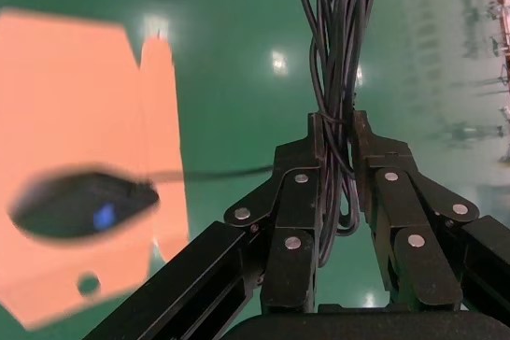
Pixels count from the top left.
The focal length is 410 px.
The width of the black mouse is 6.9 cm.
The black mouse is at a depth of 43.0 cm.
